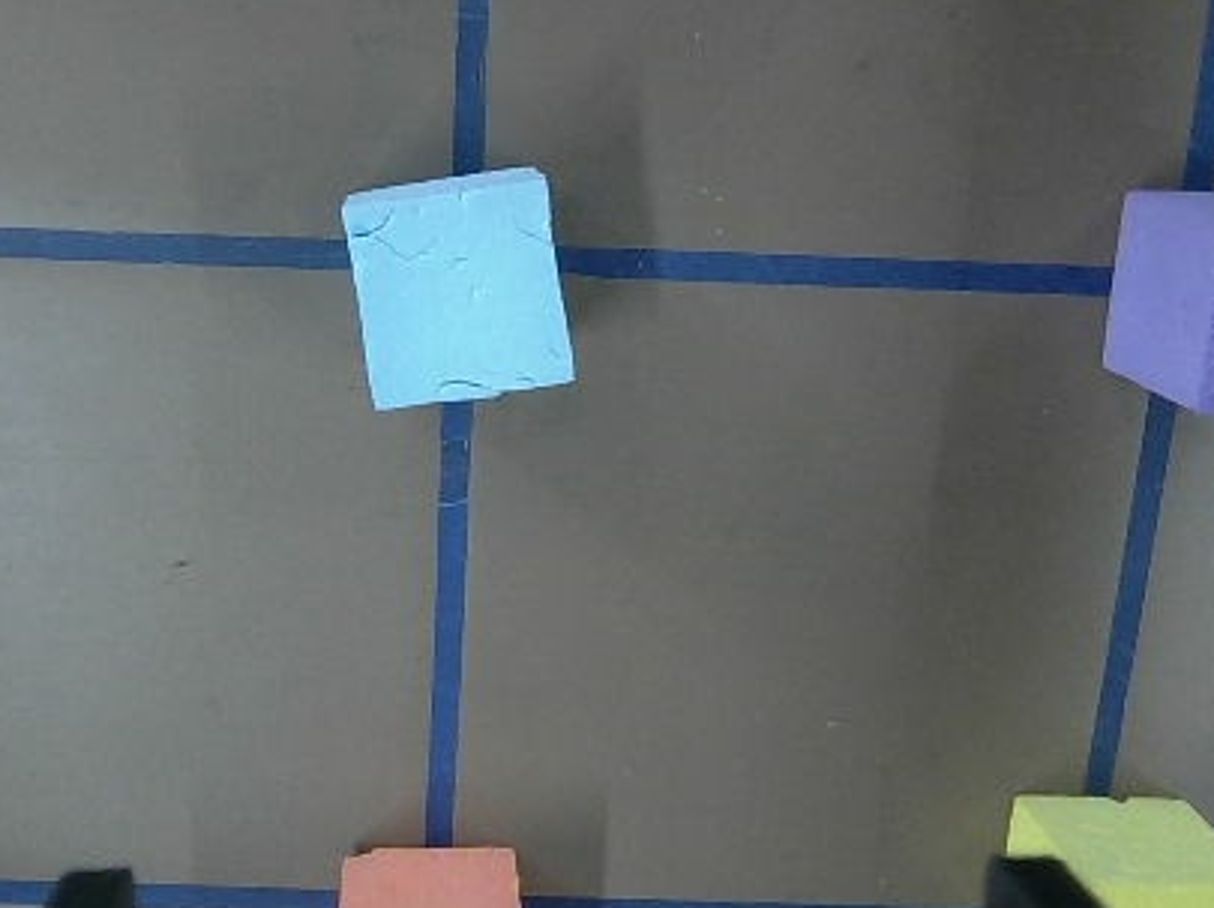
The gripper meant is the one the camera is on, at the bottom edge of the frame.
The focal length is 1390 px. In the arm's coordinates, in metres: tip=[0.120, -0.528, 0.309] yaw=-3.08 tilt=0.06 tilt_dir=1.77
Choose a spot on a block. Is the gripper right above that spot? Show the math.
Block: at (454, 256)
Spot straight below the gripper: (480, 409)
Gap right in the picture: about -0.009 m
Gap up in the picture: about 0.057 m
Picture right, in the arm's axes = (cos(yaw), sin(yaw)) = (cos(-3.08), sin(-3.08)) = (-0.998, -0.062)
Picture up, in the arm's axes = (-sin(yaw), cos(yaw)) = (0.062, -0.998)
Move = gap right * picture right + gap up * picture up = -0.009 * (-0.998, -0.062) + 0.057 * (0.062, -0.998) = (0.013, -0.056) m
Goal = tip + move = (0.120, -0.528) + (0.013, -0.056) = (0.133, -0.584) m
Distance to move = sqrt(0.013^2 + (-0.056)^2) = 0.057 m
Lined up (within 0.02 m)? 0.057 >= 0.02, so no
